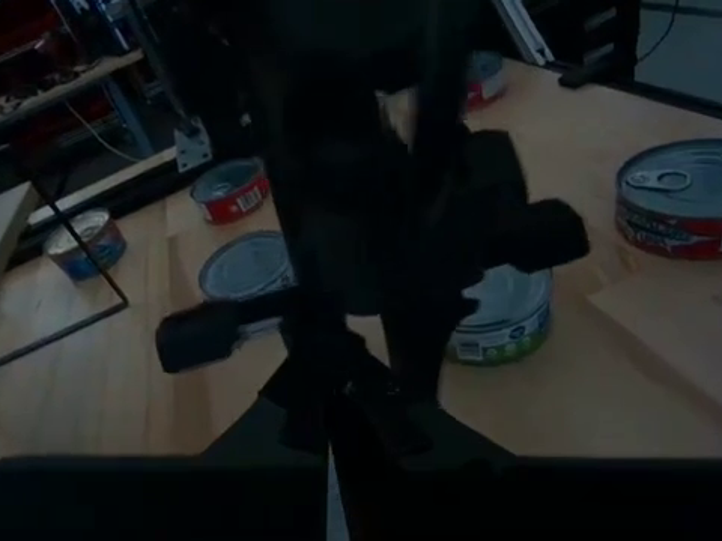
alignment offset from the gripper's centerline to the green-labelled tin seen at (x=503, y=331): Right: 107 millimeters, down: 66 millimeters.
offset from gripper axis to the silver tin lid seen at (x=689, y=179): Right: 235 millimeters, up: 9 millimeters.
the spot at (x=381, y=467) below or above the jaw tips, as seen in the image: Below.
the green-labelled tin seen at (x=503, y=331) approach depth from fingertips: 147 millimeters.
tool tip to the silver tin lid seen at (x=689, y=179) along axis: 204 millimeters.
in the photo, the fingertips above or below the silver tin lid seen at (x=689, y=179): Below.
